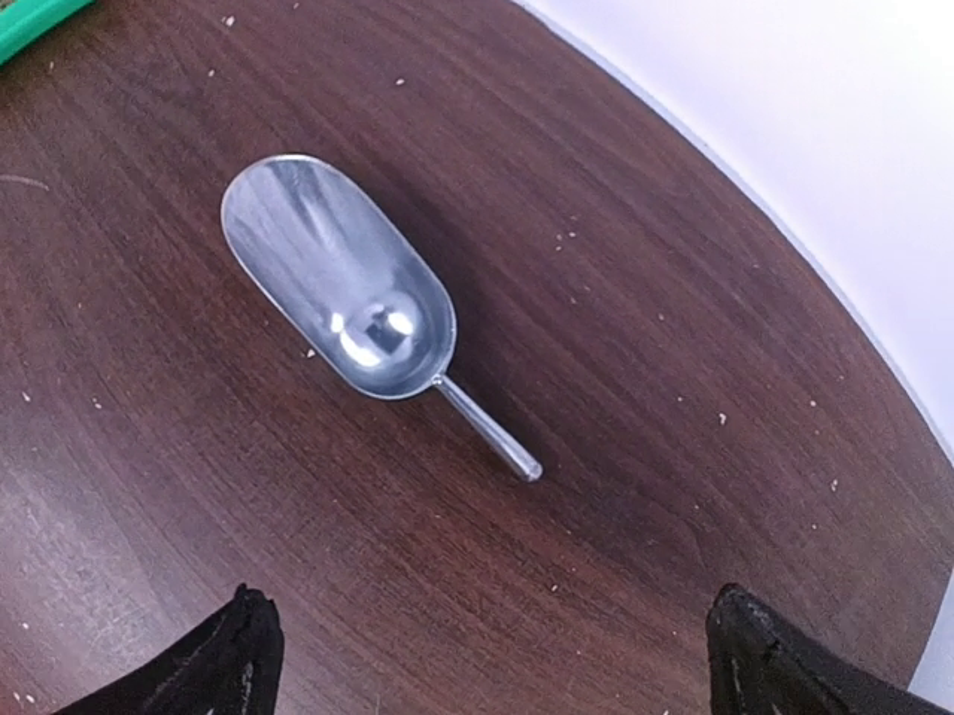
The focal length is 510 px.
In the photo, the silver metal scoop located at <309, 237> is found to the left of the gripper.
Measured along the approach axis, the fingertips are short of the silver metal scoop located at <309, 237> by 4.7 inches.
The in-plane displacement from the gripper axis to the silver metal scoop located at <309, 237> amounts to 2.7 inches left and 2.2 inches up.
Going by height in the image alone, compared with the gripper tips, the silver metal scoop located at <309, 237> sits higher.
